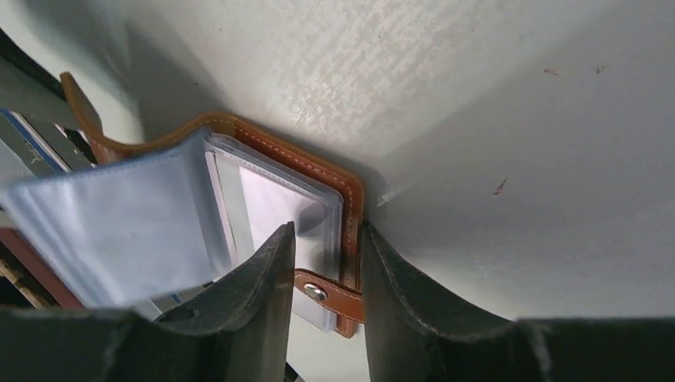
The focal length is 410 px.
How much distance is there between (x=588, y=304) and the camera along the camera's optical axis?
116 millimetres

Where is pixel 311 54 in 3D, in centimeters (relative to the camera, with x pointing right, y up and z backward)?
(-0.8, 4.0, -11.9)

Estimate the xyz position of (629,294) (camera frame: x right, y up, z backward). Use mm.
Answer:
(75, -27, -107)

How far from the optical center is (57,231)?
14.9cm

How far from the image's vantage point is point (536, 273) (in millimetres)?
120

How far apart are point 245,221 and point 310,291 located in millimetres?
39

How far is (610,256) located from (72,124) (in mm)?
215

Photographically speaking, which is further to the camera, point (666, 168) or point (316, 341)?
point (316, 341)

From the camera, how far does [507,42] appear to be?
8.8 centimetres

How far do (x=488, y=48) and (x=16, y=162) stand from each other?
1.378 ft

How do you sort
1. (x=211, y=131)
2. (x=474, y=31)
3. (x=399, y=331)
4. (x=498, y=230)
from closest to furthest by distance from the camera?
(x=399, y=331)
(x=474, y=31)
(x=498, y=230)
(x=211, y=131)

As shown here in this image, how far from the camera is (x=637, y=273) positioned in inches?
4.04

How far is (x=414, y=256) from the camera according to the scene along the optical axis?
14.5 cm

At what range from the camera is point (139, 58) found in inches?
6.62

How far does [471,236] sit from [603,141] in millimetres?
47

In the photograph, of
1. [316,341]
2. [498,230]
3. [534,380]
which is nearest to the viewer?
[534,380]

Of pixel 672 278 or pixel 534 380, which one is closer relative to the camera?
pixel 534 380

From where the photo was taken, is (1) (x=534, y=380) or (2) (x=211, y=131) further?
(2) (x=211, y=131)

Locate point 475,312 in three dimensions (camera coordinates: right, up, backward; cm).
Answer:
(2.5, -2.2, -7.4)

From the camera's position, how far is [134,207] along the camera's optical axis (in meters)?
0.154

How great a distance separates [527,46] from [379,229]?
0.079 meters

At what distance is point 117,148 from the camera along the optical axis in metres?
0.162
